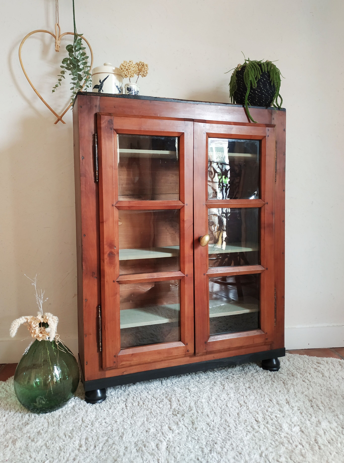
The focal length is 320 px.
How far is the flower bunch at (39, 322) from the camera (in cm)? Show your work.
Edges: (36, 275), (36, 339)
Physical size ~ 23.8 cm
Apparent size = 339 - 275 = 64 px
Depth = focal length * physical size / apparent size = 320 * 23.8 / 64 = 119.0 cm
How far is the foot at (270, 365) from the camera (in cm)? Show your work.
Edges: (261, 364), (280, 364)
Physical size ~ 8.8 cm
Apparent size = 280 - 261 = 19 px
Depth = focal length * physical size / apparent size = 320 * 8.8 / 19 = 148.2 cm
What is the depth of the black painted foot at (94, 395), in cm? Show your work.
Edges: (85, 398), (106, 394)
Physical size ~ 9.0 cm
Apparent size = sqrt((106 - 85)**2 + (398 - 394)**2) = 21 px
Depth = focal length * physical size / apparent size = 320 * 9.0 / 21 = 137.1 cm
